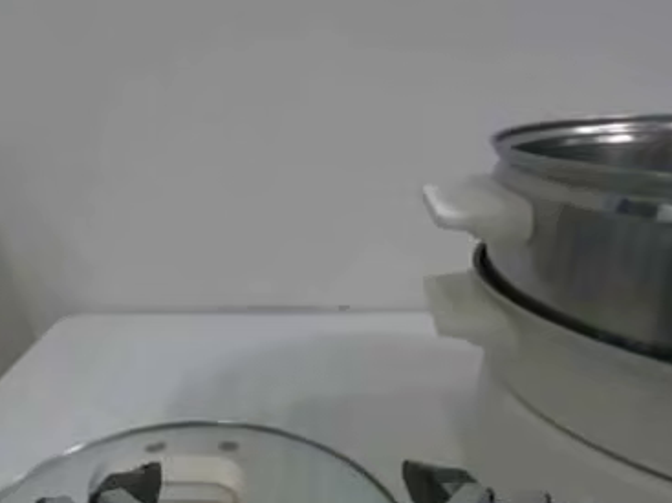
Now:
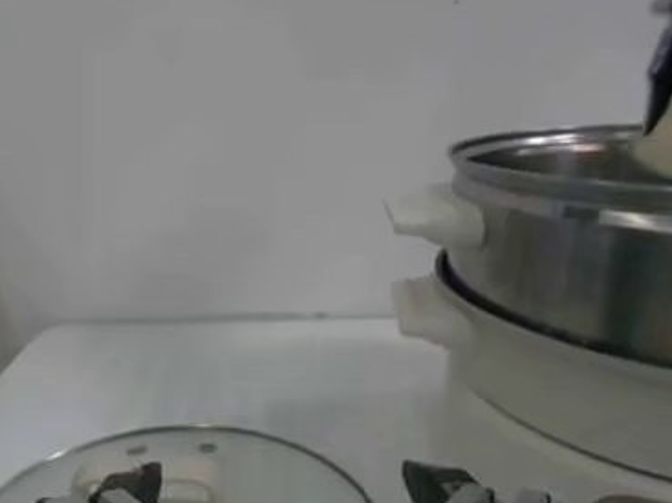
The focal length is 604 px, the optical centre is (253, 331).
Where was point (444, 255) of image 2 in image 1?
[482, 249]
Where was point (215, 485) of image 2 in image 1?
[235, 484]
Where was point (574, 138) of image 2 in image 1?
[627, 127]
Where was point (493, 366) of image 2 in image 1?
[536, 370]
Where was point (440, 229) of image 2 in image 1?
[485, 223]
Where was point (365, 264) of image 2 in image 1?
[391, 255]
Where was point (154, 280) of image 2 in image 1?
[173, 269]
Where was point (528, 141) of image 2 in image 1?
[576, 130]
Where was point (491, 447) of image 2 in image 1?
[530, 454]
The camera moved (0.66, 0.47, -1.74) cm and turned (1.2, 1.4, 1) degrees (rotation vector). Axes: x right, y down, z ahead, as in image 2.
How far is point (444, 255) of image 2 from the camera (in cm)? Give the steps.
Same point in image 1: (482, 249)
Lens distortion: small
Without the rotation = (482, 249) rotated by (-1.2, -1.4, -1) degrees = (463, 259)
Shift in x = 463 - 444 = 19 px
Pixels from centre = 463 - 253 = 210 px
Depth = (focal length * move right - pixels from centre * move ahead) / shift = (604 * 0.66 - 210 * (-1.74)) / 19 = (398.64 - (-365.4)) / 19 = 764.04 / 19 = 40.2 cm
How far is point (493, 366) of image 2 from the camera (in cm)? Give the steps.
Same point in image 1: (536, 370)
Lens distortion: small
Without the rotation = (536, 370) rotated by (-1.2, -1.4, -1) degrees = (519, 377)
Shift in x = 519 - 493 = 26 px
Pixels from centre = 519 - 253 = 266 px
Depth = (focal length * move right - pixels from centre * move ahead) / shift = (604 * 0.66 - 266 * (-1.74)) / 26 = (398.64 - (-462.84)) / 26 = 861.48 / 26 = 33.1 cm
